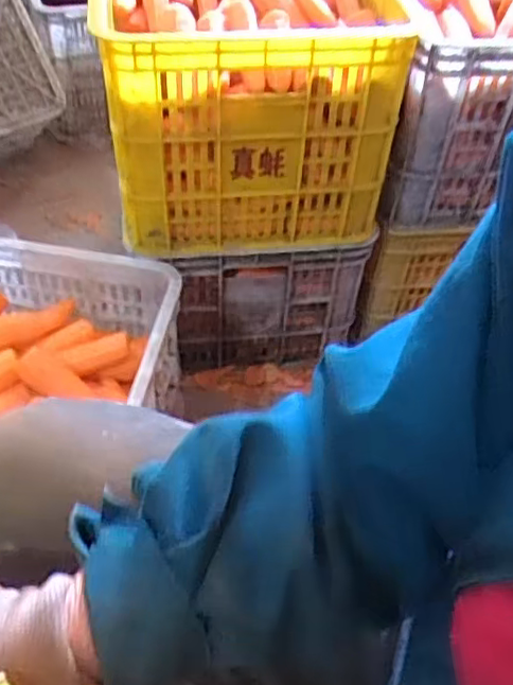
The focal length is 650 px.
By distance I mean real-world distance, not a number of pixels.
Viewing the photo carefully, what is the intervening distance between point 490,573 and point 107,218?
4.164 feet

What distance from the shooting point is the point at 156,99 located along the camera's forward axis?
2.382 feet

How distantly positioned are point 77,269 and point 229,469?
636 millimetres

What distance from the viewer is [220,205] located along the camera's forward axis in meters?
0.820

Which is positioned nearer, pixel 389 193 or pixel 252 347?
pixel 389 193

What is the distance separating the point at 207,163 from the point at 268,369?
391 mm

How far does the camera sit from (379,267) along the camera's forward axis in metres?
0.966

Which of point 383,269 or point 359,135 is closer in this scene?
point 359,135

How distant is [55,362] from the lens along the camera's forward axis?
32.46 inches

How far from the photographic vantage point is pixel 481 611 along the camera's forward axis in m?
0.260

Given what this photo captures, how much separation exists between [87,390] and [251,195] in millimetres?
330

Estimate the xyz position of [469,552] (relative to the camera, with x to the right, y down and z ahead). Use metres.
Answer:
(0.087, 0.085, 0.270)

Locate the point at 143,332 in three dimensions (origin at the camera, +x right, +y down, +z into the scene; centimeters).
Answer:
(-16.3, -1.5, 93.5)

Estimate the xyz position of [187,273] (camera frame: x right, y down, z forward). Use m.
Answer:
(-0.096, -0.097, 0.893)

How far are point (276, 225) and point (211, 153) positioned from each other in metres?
0.145

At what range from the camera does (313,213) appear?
845 millimetres

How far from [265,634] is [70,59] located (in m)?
1.640

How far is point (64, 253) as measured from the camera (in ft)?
2.827

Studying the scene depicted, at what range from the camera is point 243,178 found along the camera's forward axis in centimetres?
78.9

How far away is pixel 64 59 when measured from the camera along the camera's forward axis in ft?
5.283

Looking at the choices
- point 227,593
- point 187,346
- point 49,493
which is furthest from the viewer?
point 187,346

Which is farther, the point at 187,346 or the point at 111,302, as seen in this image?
the point at 187,346

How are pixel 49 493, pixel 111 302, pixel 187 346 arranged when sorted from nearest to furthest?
1. pixel 49 493
2. pixel 111 302
3. pixel 187 346
